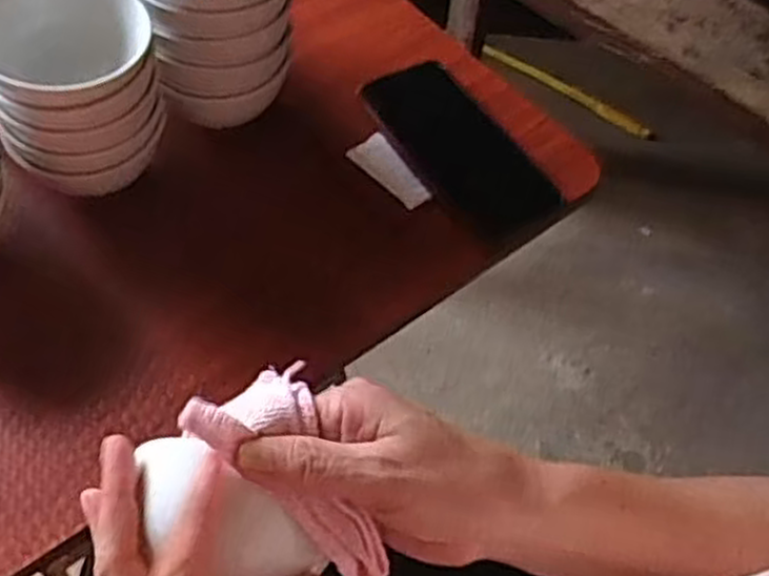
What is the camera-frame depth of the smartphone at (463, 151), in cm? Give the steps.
Edge pixels: (385, 74), (533, 231)
Physical size parallel to the image plane ≈ 15.5 cm
Size in pixels = √((533 − 385)² + (231 − 74)²) = 216 px
Focal length ≈ 820 px
Depth = focal length × physical size ÷ size in pixels = 820 × 15.5 ÷ 216 = 58.8 cm
